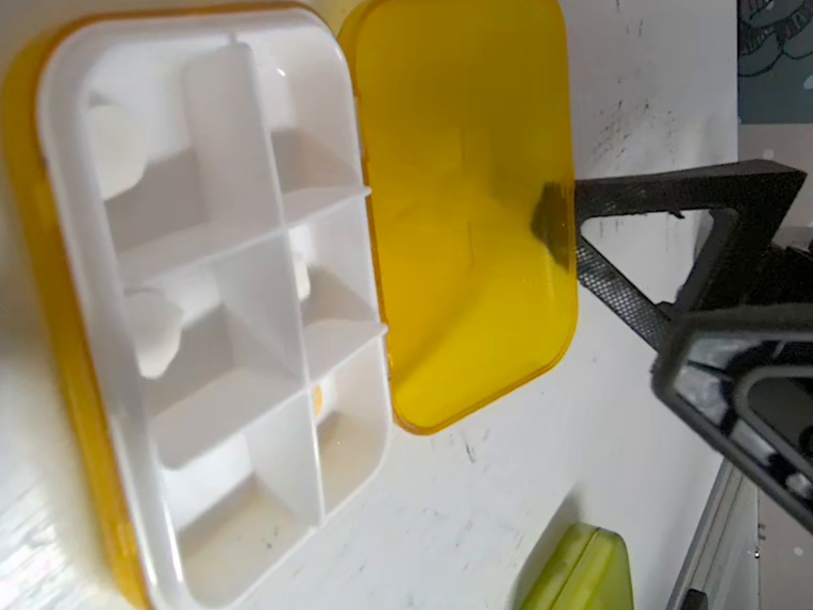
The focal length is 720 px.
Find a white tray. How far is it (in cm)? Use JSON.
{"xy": [283, 433], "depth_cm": 14.2}
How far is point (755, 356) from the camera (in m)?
0.126
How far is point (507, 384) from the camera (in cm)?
20.7
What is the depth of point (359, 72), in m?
0.158
